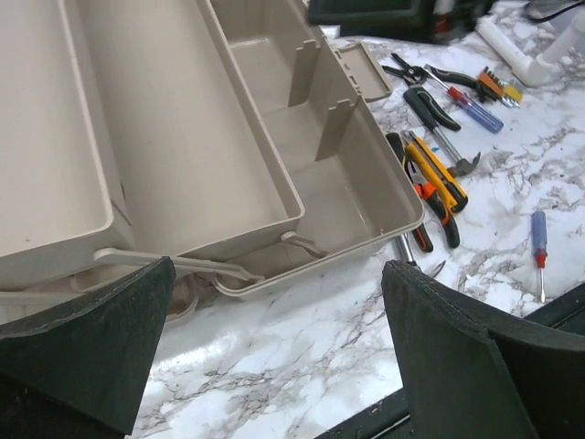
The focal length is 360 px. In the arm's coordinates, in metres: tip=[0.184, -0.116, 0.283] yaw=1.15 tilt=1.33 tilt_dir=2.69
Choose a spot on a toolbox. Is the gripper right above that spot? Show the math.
Toolbox: pixel (202, 133)
Going straight down, the gripper lands at: (260, 349)
Error right in the picture ~ -0.066 m
Error up in the picture ~ 0.177 m
Picture right, in the arm's axes = (cos(yaw), sin(yaw)) = (cos(1.15), sin(1.15)) = (0.408, 0.913)
Picture up, in the arm's axes = (-sin(yaw), cos(yaw)) = (-0.913, 0.408)
Move = error right * picture right + error up * picture up = -0.066 * (0.408, 0.913) + 0.177 * (-0.913, 0.408) = (-0.189, 0.012) m
New position = tip + move = (0.184, -0.116) + (-0.189, 0.012) = (-0.005, -0.104) m
Distance to move = sqrt((-0.189)**2 + 0.012**2) = 0.189 m
Lined up (within 0.02 m)? 0.189 >= 0.02, so no
